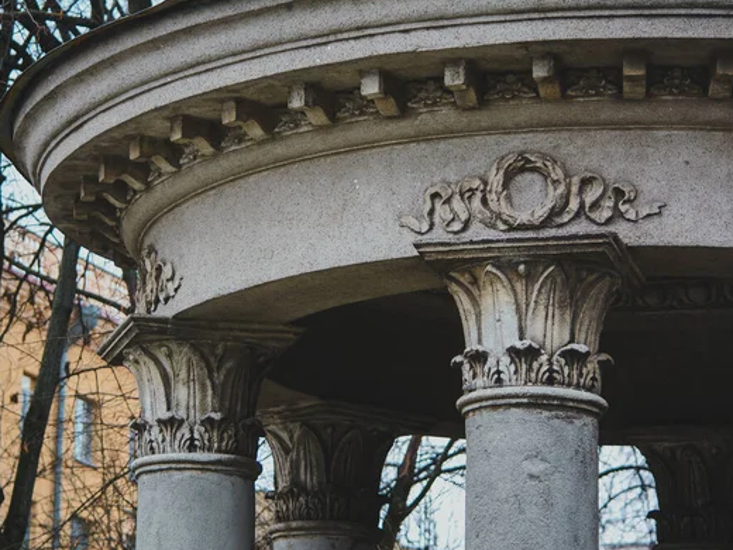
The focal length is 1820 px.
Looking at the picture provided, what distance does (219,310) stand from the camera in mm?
13394

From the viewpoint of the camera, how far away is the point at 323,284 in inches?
501

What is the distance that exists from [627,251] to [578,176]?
578 mm

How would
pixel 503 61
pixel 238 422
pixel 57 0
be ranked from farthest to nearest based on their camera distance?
pixel 57 0 > pixel 238 422 > pixel 503 61

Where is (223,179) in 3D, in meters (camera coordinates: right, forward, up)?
(-1.03, 13.13, 0.69)

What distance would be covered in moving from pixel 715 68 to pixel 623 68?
566mm

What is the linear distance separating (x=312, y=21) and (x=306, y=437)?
6.56m

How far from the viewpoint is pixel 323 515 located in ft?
57.0

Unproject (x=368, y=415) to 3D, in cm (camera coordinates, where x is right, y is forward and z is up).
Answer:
(2, 1781, -137)

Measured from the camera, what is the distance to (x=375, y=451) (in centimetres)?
1791

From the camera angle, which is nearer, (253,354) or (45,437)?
(253,354)

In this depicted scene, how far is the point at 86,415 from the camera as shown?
28421 millimetres

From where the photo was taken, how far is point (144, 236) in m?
14.3

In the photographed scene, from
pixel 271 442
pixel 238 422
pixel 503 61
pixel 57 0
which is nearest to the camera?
pixel 503 61

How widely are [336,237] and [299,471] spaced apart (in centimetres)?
547

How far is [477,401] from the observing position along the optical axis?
11583mm

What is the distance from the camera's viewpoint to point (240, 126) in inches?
497

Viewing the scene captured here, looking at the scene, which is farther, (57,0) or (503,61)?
(57,0)

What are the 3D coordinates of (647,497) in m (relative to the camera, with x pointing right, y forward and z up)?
(4.62, 29.92, -3.65)

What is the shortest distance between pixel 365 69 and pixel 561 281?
6.09ft

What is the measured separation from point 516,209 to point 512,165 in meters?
0.30

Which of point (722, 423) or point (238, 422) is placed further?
point (722, 423)

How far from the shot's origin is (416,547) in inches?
1123
